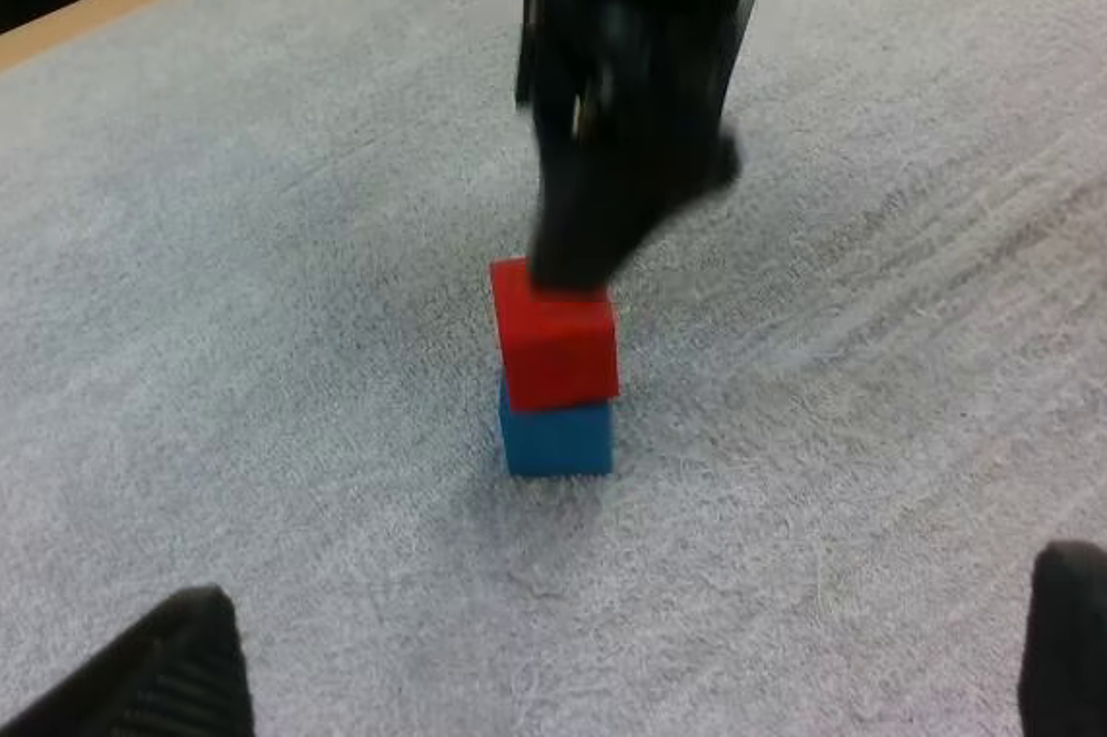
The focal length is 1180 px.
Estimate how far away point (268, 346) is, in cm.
48.8
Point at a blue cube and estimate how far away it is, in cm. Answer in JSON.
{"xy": [559, 437], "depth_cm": 41.9}
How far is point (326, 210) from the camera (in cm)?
54.2
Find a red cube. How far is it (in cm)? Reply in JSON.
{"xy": [555, 336], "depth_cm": 38.3}
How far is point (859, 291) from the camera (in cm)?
48.8
